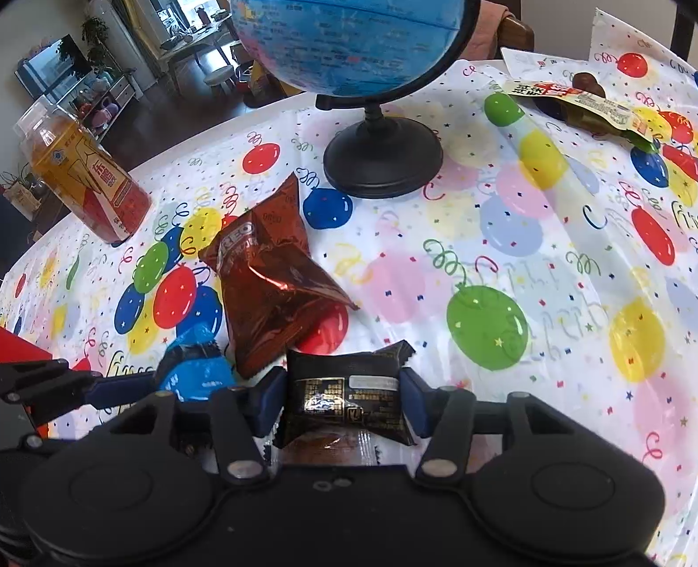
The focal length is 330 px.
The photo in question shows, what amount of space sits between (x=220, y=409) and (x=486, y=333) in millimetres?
140

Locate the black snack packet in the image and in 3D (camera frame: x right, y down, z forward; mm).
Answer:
[345, 396], at (-1, 46, 128)

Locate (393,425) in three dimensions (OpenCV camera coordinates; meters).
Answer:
(0.018, 0.058, 0.125)

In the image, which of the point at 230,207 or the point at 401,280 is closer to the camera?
the point at 401,280

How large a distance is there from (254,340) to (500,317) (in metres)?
0.14

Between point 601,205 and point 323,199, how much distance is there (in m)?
0.20

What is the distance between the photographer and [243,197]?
0.27m

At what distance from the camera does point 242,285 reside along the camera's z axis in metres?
0.17

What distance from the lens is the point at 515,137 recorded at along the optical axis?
215 millimetres

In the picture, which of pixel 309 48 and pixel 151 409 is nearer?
pixel 151 409

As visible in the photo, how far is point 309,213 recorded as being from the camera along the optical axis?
9.39 inches

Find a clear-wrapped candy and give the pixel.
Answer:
(332, 444)

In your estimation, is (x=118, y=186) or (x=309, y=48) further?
(x=118, y=186)

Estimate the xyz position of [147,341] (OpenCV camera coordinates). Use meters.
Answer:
(-0.155, 0.043, 0.216)

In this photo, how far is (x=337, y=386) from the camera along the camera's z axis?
13.1cm

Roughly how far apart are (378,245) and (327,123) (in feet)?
0.53

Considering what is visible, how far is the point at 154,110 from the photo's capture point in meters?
2.57

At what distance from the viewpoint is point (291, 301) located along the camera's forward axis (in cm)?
16.6

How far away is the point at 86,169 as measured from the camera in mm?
220
